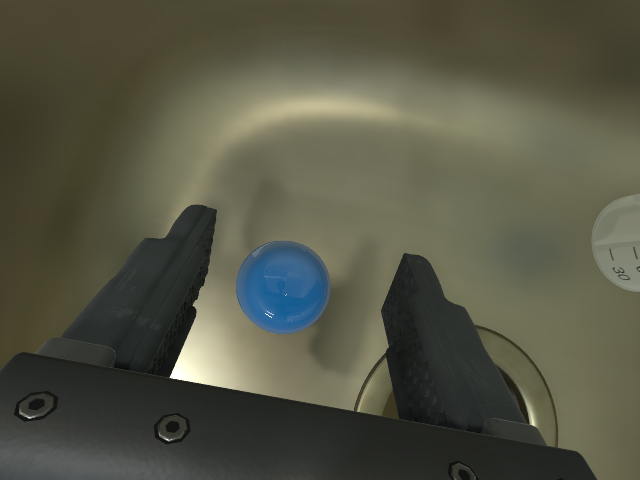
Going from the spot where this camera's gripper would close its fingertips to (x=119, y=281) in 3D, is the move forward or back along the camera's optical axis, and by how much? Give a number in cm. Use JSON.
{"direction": "back", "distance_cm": 5.8}

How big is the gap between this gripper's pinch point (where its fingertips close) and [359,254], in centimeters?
6.9

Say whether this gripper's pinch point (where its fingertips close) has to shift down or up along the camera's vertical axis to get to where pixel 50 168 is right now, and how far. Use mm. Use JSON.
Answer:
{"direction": "up", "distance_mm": 35}

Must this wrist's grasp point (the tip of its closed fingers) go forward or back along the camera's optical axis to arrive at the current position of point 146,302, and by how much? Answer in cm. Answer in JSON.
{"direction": "back", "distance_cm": 6.2}

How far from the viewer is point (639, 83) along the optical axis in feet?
0.667

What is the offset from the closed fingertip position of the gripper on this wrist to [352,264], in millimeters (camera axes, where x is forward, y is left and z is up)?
(63, -23, -4)

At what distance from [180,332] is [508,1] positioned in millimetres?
184

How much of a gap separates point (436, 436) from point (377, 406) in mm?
154

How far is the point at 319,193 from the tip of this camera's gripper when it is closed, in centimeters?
7.2

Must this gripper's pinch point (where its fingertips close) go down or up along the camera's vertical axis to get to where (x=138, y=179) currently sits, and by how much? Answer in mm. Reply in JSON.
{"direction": "up", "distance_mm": 37}

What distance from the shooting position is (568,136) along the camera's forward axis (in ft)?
0.761

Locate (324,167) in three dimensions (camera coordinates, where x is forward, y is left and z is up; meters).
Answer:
(0.218, -0.002, 0.039)

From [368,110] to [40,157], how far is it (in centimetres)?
15.4

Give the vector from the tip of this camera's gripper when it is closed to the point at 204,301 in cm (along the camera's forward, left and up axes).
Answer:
(5.0, 5.2, -2.2)

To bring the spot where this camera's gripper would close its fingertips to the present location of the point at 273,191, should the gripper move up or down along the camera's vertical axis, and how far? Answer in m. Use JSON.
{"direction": "up", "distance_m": 0.034}

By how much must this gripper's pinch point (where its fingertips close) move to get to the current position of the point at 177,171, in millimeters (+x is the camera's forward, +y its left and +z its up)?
(50, 65, 43)

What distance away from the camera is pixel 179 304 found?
0.097 metres

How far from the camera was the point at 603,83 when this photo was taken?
0.681 feet

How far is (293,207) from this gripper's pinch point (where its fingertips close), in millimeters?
67

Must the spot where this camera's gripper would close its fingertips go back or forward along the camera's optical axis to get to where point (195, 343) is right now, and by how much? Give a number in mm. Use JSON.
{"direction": "forward", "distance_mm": 48}
